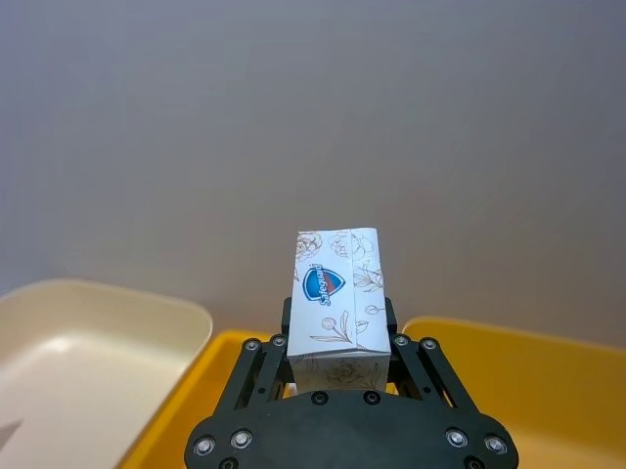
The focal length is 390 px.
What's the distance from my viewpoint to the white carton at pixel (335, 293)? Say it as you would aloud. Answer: One hundred forty-nine millimetres.
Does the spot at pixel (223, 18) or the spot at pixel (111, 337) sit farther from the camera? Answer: The spot at pixel (111, 337).
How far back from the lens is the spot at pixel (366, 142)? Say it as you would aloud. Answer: Three hundred eleven millimetres.
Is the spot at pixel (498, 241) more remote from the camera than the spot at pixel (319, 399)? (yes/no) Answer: Yes.
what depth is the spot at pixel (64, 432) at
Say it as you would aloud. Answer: Three hundred sixty millimetres.
